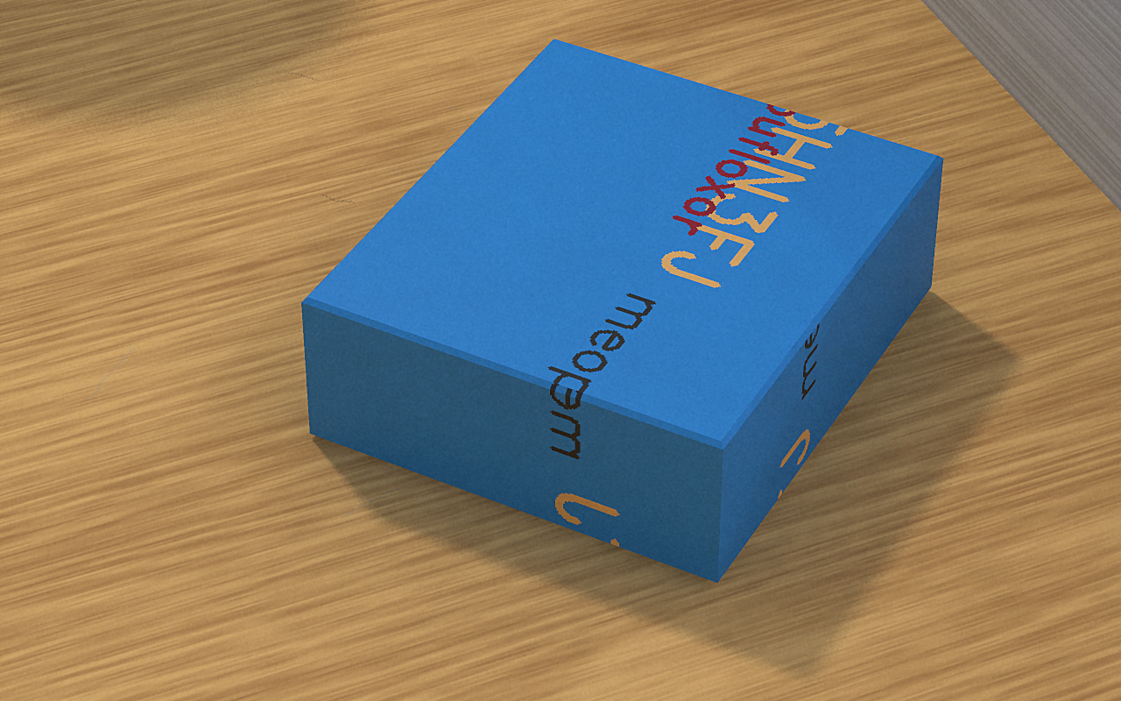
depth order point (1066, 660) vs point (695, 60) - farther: Point (695, 60)
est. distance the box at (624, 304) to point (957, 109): 11.6 centimeters
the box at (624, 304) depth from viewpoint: 50.5 centimeters
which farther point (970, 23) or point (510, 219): Point (970, 23)
